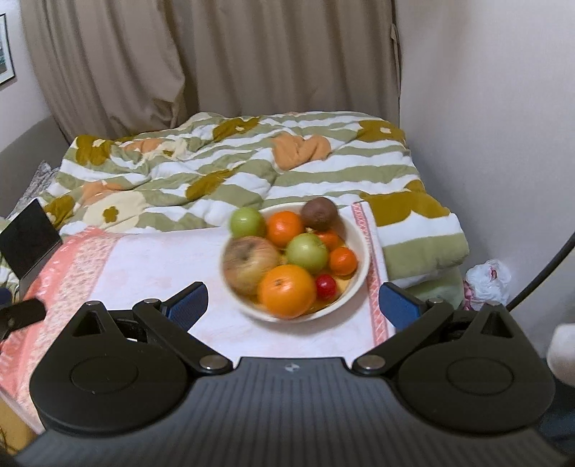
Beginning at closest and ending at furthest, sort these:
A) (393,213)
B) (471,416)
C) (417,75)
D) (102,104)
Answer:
(471,416), (393,213), (417,75), (102,104)

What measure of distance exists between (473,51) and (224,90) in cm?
122.5

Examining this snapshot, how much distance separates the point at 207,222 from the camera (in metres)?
0.704

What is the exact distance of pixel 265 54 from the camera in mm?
1181

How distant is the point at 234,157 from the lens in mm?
975

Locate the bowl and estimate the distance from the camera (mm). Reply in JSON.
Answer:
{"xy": [363, 248], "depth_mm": 343}

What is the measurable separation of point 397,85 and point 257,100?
75.8cm

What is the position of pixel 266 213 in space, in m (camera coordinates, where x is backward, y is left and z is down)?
(-0.415, 0.039, -0.014)

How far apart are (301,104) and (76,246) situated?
1.277m

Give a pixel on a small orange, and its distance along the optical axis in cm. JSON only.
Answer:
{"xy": [343, 260], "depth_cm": 33.0}

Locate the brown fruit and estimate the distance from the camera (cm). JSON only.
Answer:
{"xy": [319, 213], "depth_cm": 34.9}

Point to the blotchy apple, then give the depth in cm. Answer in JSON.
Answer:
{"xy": [249, 264], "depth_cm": 30.3}

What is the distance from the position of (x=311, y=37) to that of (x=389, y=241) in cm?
113.0

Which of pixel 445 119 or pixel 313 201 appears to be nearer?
pixel 313 201

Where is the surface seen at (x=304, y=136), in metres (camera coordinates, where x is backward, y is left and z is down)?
(-1.077, -0.056, -0.360)

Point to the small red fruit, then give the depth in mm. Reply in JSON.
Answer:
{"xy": [326, 285], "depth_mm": 312}

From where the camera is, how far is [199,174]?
930 millimetres

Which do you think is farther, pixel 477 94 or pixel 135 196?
pixel 135 196

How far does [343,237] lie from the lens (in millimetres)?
388

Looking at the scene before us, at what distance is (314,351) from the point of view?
27.9 centimetres

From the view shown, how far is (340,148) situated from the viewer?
3.124ft

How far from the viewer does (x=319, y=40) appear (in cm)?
111.6

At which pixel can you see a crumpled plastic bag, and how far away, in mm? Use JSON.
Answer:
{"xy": [488, 278], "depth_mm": 573}
